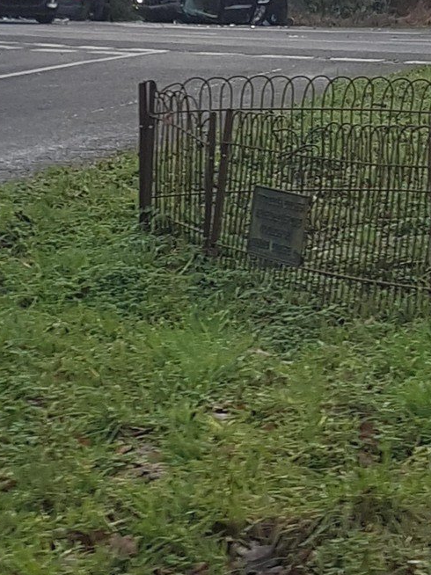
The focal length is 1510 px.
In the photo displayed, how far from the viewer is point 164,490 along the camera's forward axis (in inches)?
168

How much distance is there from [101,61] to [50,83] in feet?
7.05

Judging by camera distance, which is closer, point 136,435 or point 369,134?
point 136,435

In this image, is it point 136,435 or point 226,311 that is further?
point 226,311

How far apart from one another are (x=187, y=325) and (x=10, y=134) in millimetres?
5036

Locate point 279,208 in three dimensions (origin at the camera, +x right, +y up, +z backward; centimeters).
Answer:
(27, 34, -643)

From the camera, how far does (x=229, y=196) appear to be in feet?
22.7

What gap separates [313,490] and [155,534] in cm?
54

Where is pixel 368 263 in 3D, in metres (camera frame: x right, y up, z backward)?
(0.66, 0.10, -6.52)

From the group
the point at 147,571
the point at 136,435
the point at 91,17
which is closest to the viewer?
the point at 147,571

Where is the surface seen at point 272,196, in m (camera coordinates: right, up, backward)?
(0.24, 0.39, -6.43)

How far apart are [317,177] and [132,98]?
5.86 meters

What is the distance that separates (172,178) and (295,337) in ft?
5.37

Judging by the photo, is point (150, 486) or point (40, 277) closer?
point (150, 486)

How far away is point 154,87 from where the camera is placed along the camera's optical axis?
7380 millimetres

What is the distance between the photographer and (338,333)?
5.85 meters

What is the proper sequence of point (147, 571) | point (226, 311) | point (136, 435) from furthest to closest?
point (226, 311)
point (136, 435)
point (147, 571)

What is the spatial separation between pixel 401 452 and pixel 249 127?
2.70m

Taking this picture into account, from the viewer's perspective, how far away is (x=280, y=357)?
5.60m

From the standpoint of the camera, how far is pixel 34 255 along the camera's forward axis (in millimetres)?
6966

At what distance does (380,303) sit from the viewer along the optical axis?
620 cm

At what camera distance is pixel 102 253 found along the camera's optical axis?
6895mm

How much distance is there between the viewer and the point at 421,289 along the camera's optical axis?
610 cm
